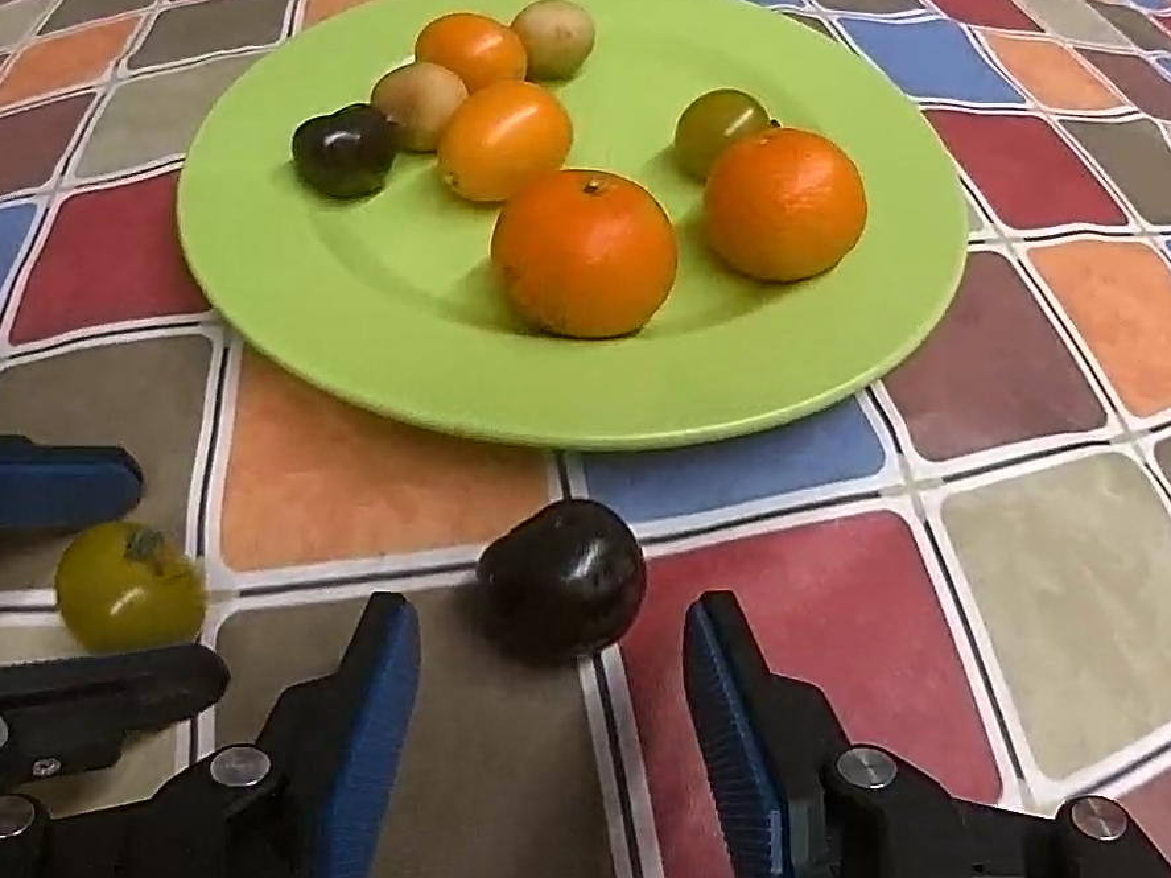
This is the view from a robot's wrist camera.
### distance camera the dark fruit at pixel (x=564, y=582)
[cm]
It's 13.1 cm away.

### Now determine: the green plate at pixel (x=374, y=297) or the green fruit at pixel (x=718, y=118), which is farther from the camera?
It's the green fruit.

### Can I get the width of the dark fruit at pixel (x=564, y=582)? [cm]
My estimate is 3.0 cm.

